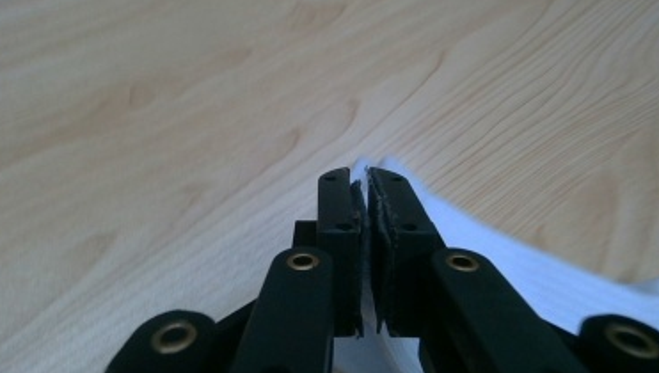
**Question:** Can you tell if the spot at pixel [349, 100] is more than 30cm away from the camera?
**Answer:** Nope

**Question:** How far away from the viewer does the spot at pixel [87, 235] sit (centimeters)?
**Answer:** 13.6cm

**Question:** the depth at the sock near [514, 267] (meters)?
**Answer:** 0.134m

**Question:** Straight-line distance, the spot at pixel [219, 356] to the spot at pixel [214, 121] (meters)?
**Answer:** 0.126m

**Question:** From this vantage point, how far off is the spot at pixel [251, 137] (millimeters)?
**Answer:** 166mm

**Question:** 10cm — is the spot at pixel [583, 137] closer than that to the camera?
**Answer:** Nope

